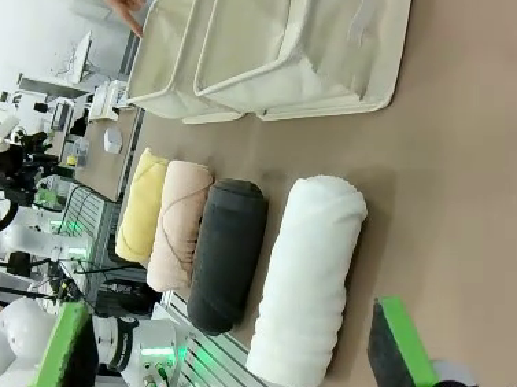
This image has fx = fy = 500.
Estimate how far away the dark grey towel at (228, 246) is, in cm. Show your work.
Actual size ≈ 20.9 cm
Edges: (210, 334), (242, 181)
Size in pixels = √((242 − 210)² + (334 − 181)²) = 156 px
Depth = focal length × actual size / size in pixels = 500 × 20.9 / 156 = 67.0 cm
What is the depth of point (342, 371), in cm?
48.3
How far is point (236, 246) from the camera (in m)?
0.635
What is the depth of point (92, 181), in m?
2.400
